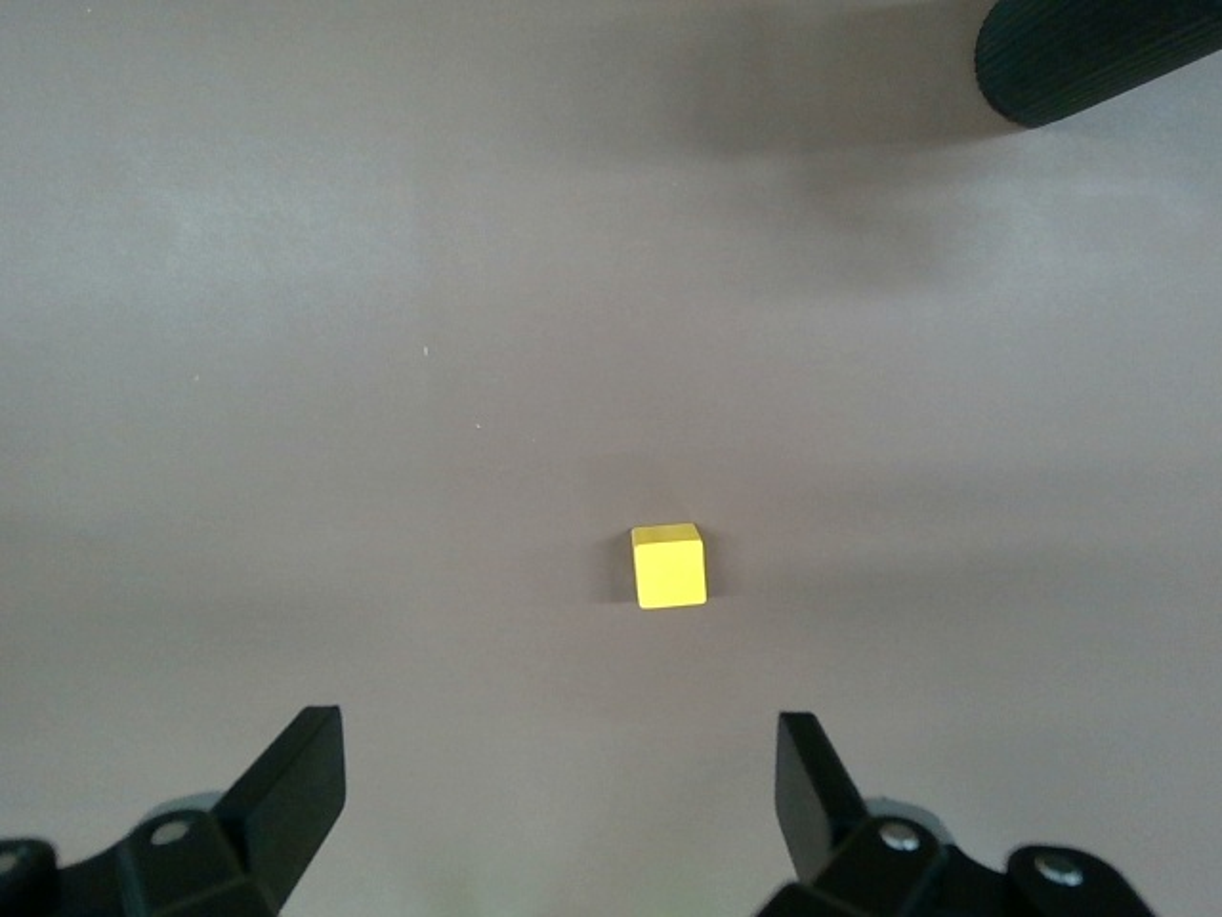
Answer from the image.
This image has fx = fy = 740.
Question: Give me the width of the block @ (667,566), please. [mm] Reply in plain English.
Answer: In reality, the block @ (667,566) is 51 millimeters wide.

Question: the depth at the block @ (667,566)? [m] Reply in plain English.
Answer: Seen from the camera, the block @ (667,566) lies at a depth of 0.536 meters.

